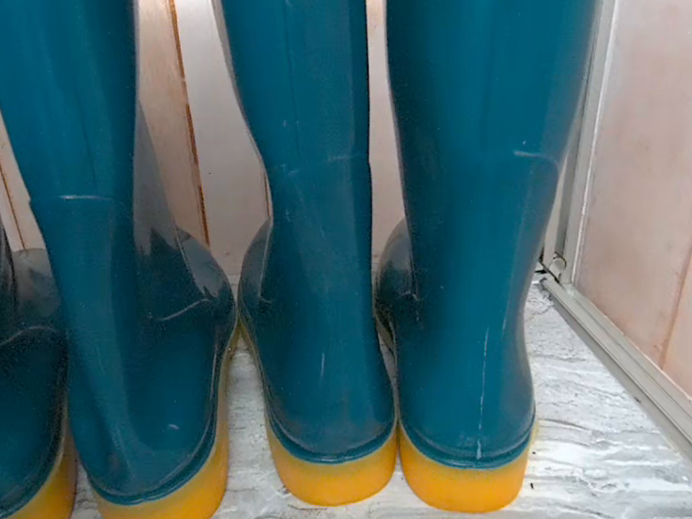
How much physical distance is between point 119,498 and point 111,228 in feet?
0.368

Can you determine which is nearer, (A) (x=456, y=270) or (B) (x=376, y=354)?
(A) (x=456, y=270)

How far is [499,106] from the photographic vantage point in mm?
186

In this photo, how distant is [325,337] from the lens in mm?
234

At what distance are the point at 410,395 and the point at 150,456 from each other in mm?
106

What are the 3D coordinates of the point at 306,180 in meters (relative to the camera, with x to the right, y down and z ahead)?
(-0.013, -0.022, 0.201)

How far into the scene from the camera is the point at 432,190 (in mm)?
207

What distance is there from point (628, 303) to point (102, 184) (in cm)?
39.4

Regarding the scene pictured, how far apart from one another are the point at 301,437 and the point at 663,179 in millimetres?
301

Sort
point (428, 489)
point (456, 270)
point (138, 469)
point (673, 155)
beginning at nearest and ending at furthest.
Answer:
1. point (456, 270)
2. point (138, 469)
3. point (428, 489)
4. point (673, 155)

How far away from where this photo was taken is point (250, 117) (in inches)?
7.77

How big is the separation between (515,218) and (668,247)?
26.7cm

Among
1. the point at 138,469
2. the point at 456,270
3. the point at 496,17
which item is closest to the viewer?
the point at 496,17

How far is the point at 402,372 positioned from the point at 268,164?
3.97 inches

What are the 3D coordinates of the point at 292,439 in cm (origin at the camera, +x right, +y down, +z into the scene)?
(-2.4, 7.3, 26.5)

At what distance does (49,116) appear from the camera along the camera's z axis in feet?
0.596

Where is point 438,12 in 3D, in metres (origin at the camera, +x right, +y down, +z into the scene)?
(0.024, -0.060, 0.177)

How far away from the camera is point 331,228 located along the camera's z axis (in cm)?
21.1

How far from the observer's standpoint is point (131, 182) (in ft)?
0.656

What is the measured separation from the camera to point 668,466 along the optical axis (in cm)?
29.2

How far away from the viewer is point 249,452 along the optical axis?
0.312 metres

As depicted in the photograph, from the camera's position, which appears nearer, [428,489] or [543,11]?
[543,11]

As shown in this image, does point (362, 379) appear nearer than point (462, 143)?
No
